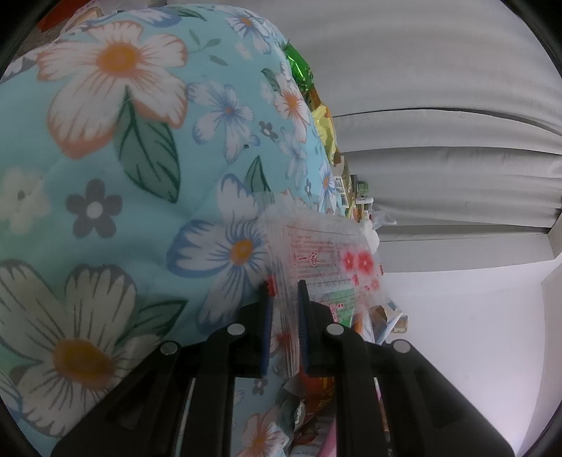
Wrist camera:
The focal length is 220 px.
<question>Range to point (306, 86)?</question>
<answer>21.4 cm</answer>
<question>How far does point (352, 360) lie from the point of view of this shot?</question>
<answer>5.9 cm</answer>
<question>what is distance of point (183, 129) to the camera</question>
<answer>6.9 cm</answer>
